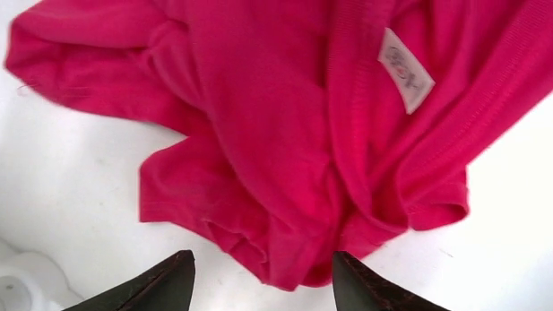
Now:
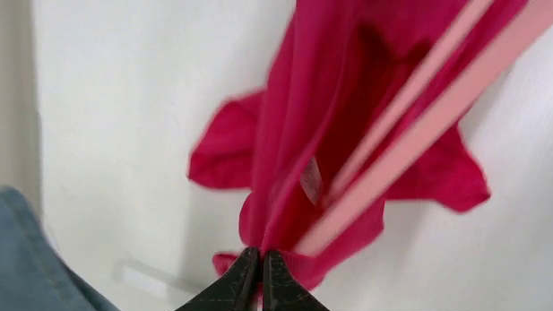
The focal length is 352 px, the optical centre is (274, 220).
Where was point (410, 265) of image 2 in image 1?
[302, 301]
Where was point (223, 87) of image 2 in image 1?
out of view
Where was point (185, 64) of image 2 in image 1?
out of view
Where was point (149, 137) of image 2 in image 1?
out of view
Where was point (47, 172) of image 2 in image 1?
out of view
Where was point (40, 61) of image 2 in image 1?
out of view
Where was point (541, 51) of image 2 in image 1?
out of view
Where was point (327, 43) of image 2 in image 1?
out of view
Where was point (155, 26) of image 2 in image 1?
out of view
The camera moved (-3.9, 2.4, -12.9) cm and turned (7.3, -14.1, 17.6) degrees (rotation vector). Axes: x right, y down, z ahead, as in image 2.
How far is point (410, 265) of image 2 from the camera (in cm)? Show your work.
Same point in image 1: (302, 301)
Lens distortion: small
Corrected for the turn = (302, 301) rotated by (-7.3, 14.1, -17.6) degrees = (428, 328)
Shift in y = 328 − 265 = 63 px
Pixels from centre = 328 − 220 = 108 px
Depth = (focal length × move down − pixels from centre × move ahead) ÷ shift = (352 × 2.4 − 108 × (-12.9)) ÷ 63 = (844.8 − (-1393.2)) ÷ 63 = 2238 ÷ 63 = 35.5 cm
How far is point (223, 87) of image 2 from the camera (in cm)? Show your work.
Same point in image 1: out of view, so can't triangulate
Depth ≈ 38.7 cm
